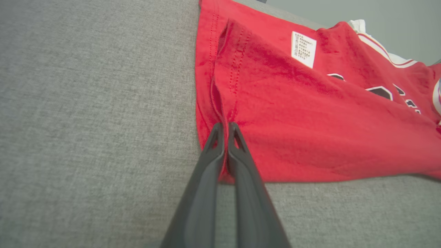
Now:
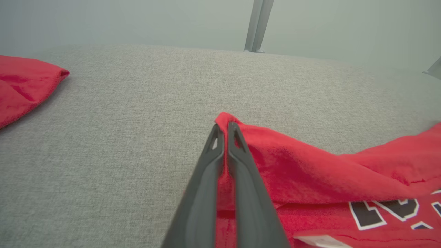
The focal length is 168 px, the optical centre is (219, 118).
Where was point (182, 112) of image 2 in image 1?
[149, 19]
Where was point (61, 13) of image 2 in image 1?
out of view
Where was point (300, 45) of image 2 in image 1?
[305, 17]
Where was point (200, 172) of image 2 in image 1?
on the gripper
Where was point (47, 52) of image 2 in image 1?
out of view
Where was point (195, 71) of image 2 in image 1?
out of view
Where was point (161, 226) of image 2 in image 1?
[81, 123]
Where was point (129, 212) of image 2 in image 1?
[43, 101]
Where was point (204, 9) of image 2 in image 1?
out of view
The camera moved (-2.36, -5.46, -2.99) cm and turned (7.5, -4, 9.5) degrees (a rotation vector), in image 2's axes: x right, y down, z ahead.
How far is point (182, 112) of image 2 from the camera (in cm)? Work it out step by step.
Match in image 1: (149, 19)
Lens distortion: small
Corrected for the turn = (149, 19) rotated by (-7.5, 4, -9.5) degrees = (154, 59)
Parallax in y = 59 - 112 = -53 px
Pixels from centre = 59 - 118 = -59 px
Depth = (focal length * move down - pixels from centre * move ahead) / parallax = (168 * (-5.46) - (-59) * (-2.99)) / (-53) = (-917.28 - 176.41) / (-53) = -1093.69 / (-53) = 20.6 cm
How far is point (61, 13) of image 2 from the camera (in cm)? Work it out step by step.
Match in image 1: out of view, so can't triangulate
Depth: about 52.6 cm
